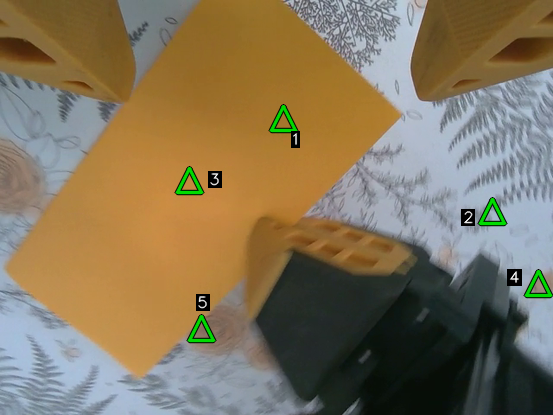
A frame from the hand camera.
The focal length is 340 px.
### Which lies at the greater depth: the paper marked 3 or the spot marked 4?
the spot marked 4

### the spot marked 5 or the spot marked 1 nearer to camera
the spot marked 1

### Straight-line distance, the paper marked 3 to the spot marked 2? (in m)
0.182 m

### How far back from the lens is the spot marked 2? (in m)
0.209 m

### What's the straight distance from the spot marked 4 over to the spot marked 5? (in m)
0.232 m

